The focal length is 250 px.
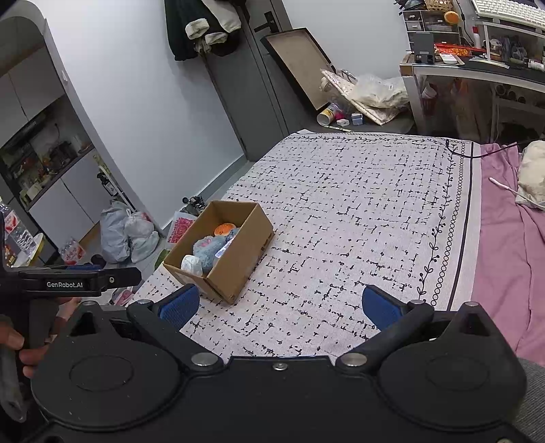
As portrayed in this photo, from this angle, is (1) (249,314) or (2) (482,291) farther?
(1) (249,314)

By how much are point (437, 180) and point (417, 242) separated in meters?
0.20

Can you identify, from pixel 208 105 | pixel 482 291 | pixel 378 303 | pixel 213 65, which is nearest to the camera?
pixel 378 303

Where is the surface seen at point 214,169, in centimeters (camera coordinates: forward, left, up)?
(179.4, 47.7, 40.4)

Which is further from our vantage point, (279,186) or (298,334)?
(279,186)

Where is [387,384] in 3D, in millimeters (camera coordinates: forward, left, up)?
(45, -24, -35)

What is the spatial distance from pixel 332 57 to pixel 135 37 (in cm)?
117.7

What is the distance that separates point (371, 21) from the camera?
809mm

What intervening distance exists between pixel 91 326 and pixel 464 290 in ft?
1.45

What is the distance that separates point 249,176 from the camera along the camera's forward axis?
31.77 inches

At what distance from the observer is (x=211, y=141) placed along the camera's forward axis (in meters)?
1.72

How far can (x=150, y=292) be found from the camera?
0.56 meters

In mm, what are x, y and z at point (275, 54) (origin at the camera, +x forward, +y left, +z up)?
(881, 18, 700)

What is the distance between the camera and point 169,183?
1.54 metres

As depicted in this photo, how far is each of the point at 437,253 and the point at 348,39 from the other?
1090 mm

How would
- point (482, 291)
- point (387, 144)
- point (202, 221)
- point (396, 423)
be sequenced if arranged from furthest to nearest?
point (387, 144) → point (202, 221) → point (482, 291) → point (396, 423)

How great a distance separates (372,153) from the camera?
66.6 cm

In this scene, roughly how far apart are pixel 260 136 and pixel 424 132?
120.8cm

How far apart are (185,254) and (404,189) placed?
51.0 cm

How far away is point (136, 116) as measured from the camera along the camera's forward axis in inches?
49.23

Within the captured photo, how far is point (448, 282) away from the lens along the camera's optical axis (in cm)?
34.0

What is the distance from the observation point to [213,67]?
1489 mm

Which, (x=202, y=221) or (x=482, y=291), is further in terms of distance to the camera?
(x=202, y=221)
